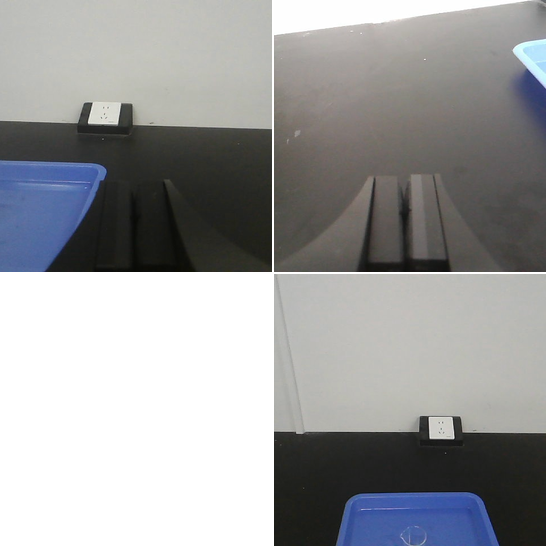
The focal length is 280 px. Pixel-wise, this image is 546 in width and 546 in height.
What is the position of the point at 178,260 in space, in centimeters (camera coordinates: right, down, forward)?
(1.1, 3.2, 7.4)

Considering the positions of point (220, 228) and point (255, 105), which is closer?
point (220, 228)

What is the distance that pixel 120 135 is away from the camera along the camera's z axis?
0.762 meters

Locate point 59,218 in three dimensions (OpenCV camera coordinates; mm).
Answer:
(-113, 122, 421)

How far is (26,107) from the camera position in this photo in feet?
2.871

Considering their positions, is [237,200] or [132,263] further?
[237,200]

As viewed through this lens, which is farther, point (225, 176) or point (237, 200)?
point (225, 176)

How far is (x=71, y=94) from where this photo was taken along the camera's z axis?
84.5 centimetres

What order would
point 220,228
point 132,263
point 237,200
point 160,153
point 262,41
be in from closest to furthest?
point 132,263 → point 220,228 → point 237,200 → point 160,153 → point 262,41

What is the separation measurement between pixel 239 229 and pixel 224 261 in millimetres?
367

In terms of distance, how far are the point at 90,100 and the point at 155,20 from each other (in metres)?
0.294

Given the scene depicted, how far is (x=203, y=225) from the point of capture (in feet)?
0.279

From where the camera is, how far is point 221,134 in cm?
76.2

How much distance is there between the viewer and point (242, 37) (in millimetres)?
741

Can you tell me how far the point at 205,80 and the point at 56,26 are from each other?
447mm

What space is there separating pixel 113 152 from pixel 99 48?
323mm

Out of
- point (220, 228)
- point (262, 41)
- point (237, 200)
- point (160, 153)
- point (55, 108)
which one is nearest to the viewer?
point (220, 228)

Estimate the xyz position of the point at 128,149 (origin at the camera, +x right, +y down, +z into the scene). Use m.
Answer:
(-0.017, 0.032, 0.668)

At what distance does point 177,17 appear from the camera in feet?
2.438

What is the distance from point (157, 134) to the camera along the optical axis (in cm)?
76.6

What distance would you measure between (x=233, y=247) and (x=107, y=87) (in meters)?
0.780

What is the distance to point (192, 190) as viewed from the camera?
49.4 centimetres

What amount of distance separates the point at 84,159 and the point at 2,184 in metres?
0.171
